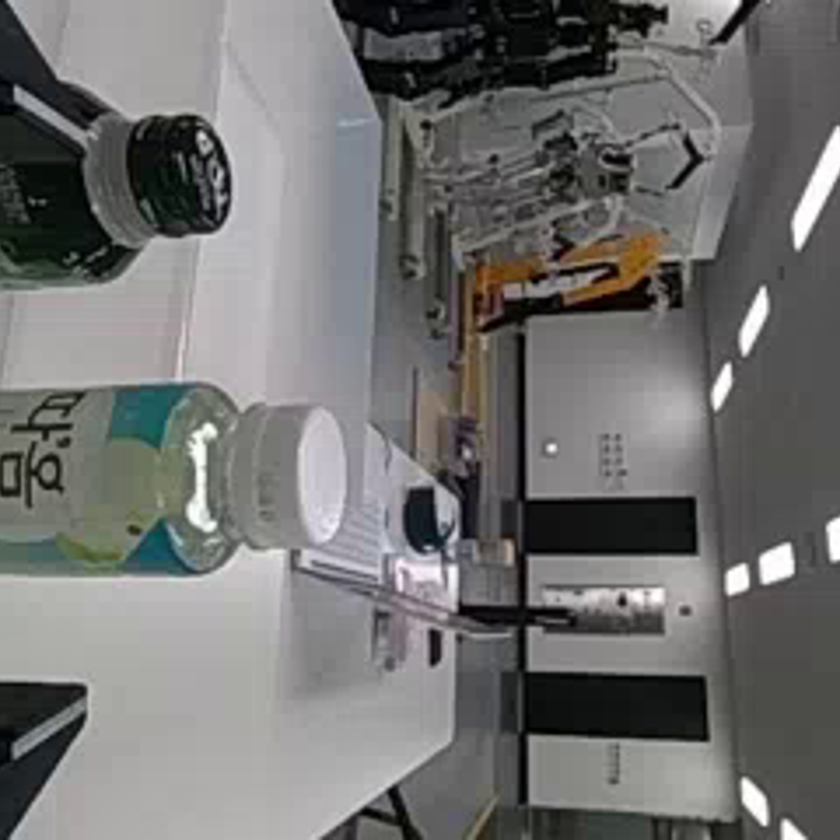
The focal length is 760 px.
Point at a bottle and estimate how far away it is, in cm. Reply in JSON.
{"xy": [106, 481], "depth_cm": 19.6}
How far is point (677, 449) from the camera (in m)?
8.23
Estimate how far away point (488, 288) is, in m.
5.97
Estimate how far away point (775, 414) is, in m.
6.04
